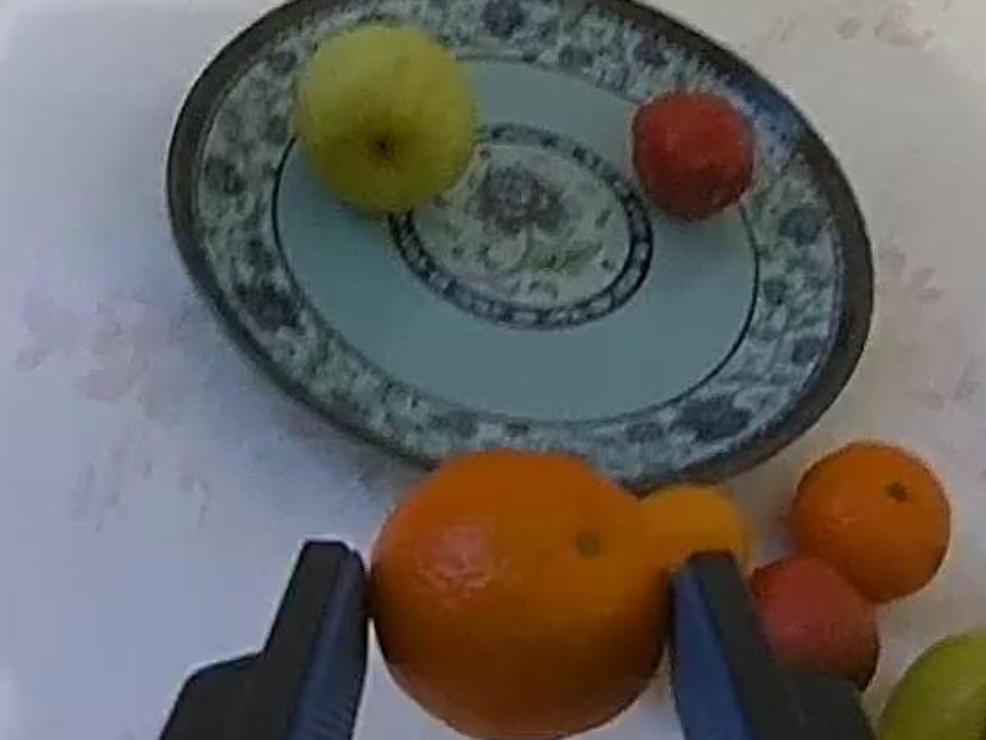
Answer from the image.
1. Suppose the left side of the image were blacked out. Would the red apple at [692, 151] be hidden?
no
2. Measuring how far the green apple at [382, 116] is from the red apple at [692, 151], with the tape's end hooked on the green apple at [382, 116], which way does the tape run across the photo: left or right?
right
